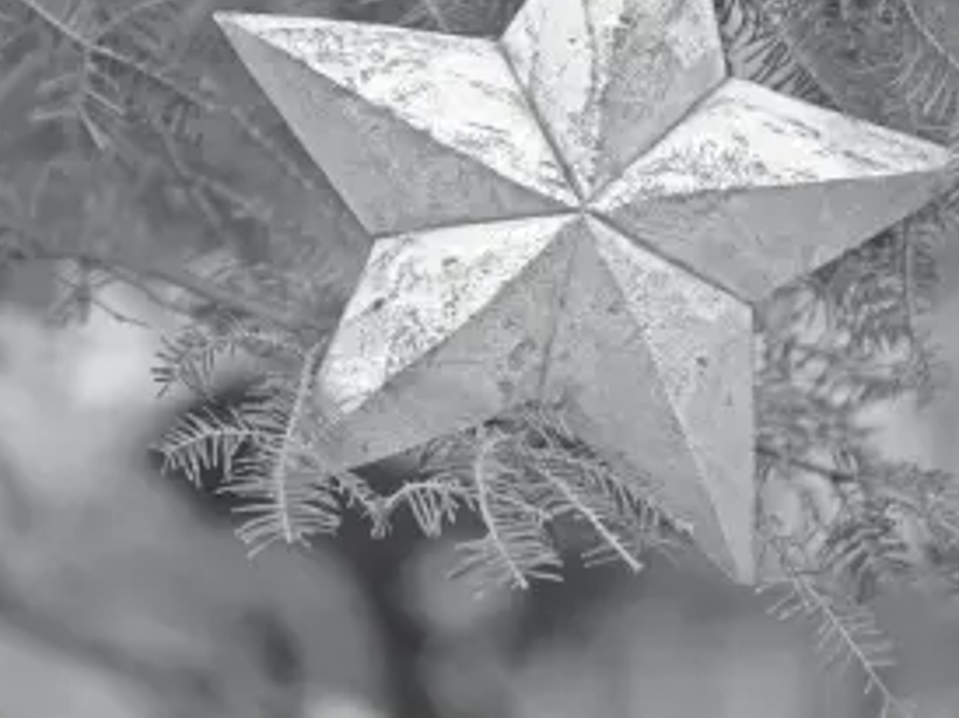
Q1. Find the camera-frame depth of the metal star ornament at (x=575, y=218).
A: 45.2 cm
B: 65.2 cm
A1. B

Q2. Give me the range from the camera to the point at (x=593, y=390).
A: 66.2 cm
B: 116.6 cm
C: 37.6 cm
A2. A

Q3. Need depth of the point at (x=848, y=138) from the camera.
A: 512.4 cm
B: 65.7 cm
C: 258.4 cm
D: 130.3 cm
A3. B

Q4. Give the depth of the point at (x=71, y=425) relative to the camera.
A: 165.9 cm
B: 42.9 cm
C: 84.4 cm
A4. C

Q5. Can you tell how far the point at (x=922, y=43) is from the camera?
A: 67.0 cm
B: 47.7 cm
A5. A

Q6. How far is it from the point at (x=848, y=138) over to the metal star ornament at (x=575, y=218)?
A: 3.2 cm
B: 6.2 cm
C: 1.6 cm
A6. B

